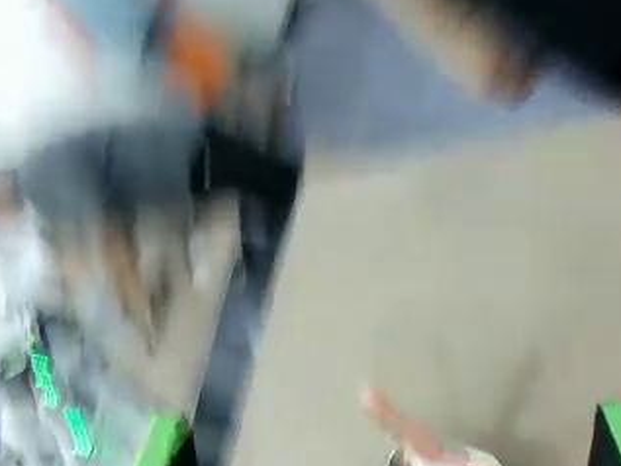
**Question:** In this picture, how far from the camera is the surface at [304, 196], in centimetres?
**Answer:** Roughly 121 cm from the viewpoint.

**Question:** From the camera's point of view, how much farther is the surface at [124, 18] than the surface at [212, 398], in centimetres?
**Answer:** by 150 cm

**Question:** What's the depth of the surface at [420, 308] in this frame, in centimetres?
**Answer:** Approximately 83 cm.

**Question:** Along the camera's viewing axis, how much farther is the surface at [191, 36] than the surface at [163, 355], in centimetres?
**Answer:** About 215 cm.

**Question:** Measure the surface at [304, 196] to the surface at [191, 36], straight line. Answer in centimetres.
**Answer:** Somewhere around 333 cm.

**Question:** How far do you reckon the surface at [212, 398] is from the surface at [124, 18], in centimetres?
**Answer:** Estimated: 226 cm.

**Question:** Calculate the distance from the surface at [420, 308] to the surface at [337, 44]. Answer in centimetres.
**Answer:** Around 303 cm, point to point.

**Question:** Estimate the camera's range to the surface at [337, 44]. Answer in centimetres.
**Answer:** Roughly 366 cm.

